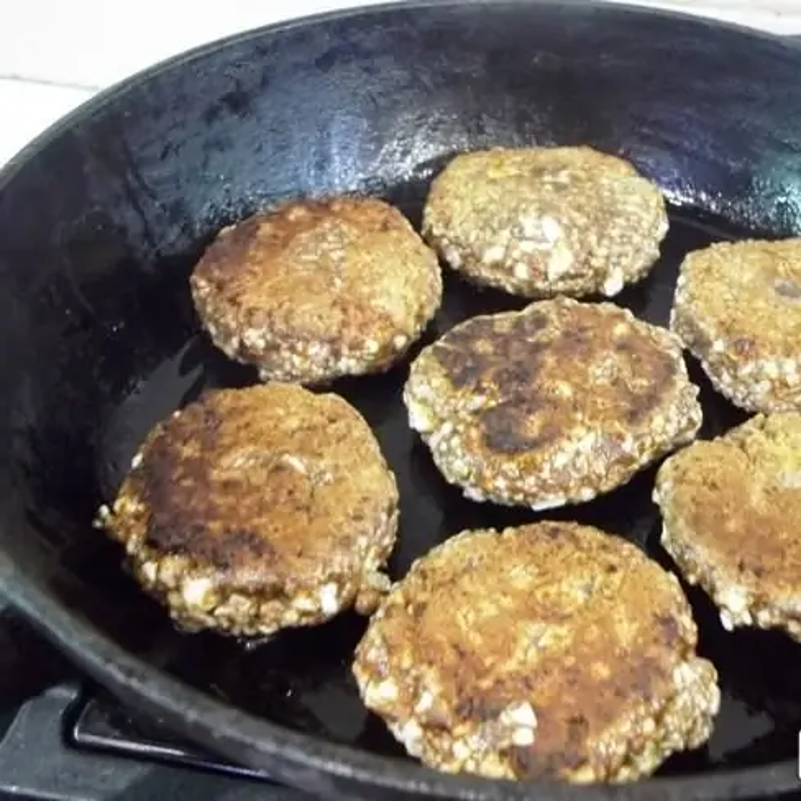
- d(the fried patty at (537, 657), point (17, 110)): 36.6cm
- point (17, 110)/the fried patty at (537, 657) farther from lens: point (17, 110)
- point (422, 330)–point (796, 534) distance: 13.6cm
- lens-to-point (767, 681) distance: 49.7cm
